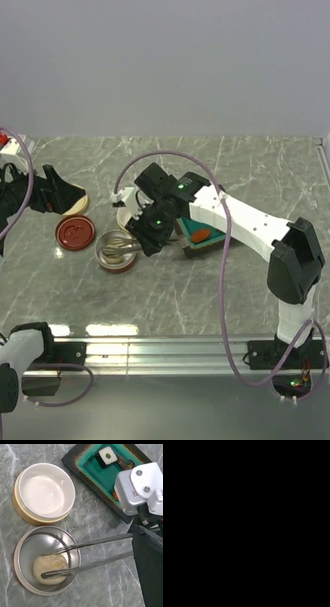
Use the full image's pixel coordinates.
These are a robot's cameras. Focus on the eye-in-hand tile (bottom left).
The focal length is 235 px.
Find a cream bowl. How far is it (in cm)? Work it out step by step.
Pixel: (18, 501)
Endpoints: (12, 494), (75, 494)
Apparent size = 75 - 12 = 63 px
Physical size ~ 11.7 cm
Distance from the camera = focal length * physical size / apparent size = 235 * 11.7 / 63 = 43.6 cm
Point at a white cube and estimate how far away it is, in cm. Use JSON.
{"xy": [107, 456], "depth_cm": 55.1}
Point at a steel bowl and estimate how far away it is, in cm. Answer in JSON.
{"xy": [20, 563], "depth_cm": 39.7}
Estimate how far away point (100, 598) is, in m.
0.46
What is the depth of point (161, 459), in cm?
67.7
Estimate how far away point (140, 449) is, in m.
0.65
